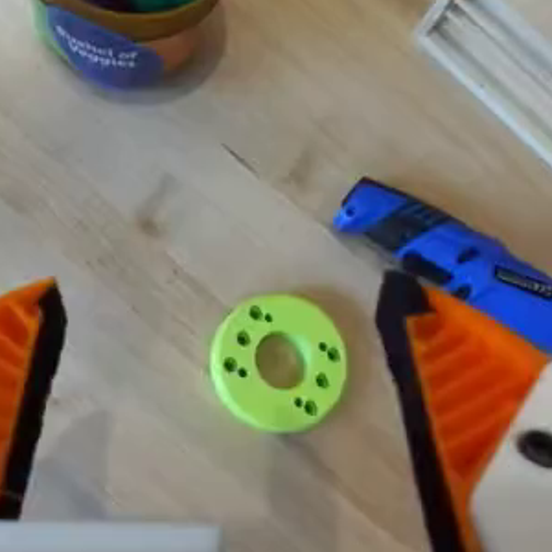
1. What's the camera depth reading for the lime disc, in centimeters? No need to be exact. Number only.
44
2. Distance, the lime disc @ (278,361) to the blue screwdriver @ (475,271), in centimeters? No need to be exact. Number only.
15
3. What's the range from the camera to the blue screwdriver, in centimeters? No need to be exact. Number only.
45
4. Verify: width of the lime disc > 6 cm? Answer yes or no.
yes
